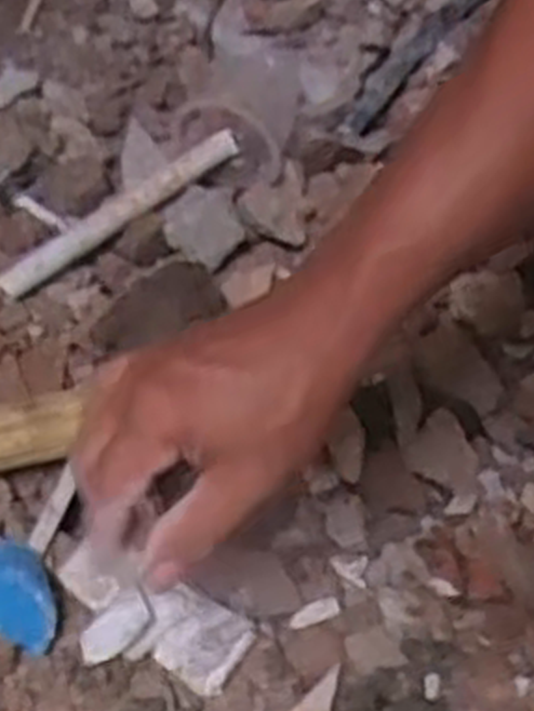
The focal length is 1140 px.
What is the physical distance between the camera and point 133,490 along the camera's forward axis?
1.382ft

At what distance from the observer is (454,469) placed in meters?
0.616

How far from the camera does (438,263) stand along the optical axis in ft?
1.401

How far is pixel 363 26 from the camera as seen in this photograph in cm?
82.7

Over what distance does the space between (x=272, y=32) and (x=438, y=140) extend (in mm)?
419

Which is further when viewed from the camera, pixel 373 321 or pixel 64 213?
pixel 64 213

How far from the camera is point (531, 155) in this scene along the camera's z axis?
425 millimetres

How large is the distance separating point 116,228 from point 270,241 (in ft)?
0.315

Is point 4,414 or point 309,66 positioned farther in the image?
point 309,66

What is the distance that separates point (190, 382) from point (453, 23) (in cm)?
51.2

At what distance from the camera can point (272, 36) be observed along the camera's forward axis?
0.809 meters

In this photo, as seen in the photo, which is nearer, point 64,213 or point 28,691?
point 28,691

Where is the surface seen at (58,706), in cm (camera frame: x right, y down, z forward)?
(-9.4, 15.9, 50.1)

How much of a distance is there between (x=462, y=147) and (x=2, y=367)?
0.301 meters

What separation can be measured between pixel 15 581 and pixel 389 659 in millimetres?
176

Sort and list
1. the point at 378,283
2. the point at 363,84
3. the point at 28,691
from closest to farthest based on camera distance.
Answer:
the point at 378,283, the point at 28,691, the point at 363,84

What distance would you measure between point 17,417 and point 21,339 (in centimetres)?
9.3

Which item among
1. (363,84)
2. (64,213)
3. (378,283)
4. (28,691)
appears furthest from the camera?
(363,84)

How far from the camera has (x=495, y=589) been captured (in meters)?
0.566

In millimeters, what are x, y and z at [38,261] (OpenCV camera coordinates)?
(-132, -54, 664)

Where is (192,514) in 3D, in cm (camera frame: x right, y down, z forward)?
(-2.8, 5.9, 41.8)

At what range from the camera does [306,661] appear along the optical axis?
51.5 centimetres

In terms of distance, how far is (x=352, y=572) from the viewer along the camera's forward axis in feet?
1.808
